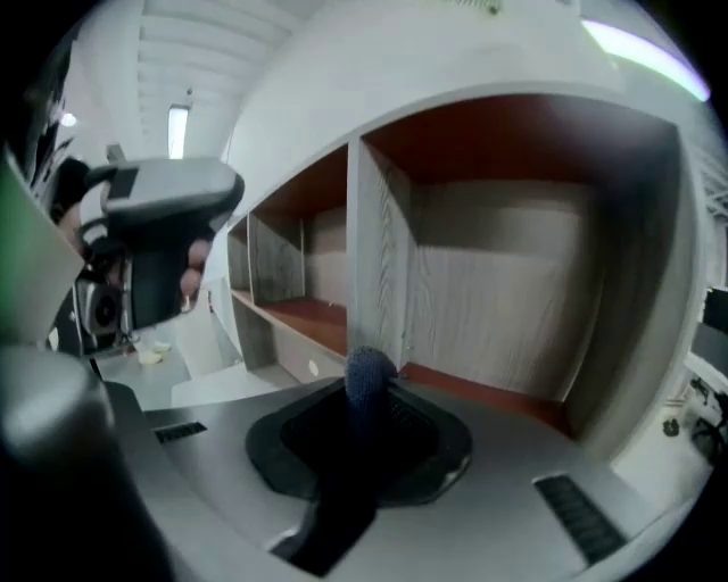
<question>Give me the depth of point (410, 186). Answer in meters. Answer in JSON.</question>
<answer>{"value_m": 0.192}</answer>
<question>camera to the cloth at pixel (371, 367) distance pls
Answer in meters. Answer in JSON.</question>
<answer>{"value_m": 0.092}</answer>
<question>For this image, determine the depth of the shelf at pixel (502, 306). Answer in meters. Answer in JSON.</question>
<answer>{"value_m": 0.178}</answer>
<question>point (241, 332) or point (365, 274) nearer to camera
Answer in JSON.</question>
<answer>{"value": "point (365, 274)"}</answer>
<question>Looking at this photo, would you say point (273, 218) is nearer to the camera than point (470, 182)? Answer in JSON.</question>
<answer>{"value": false}</answer>
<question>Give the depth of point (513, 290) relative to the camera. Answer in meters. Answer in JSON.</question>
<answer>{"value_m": 0.167}</answer>
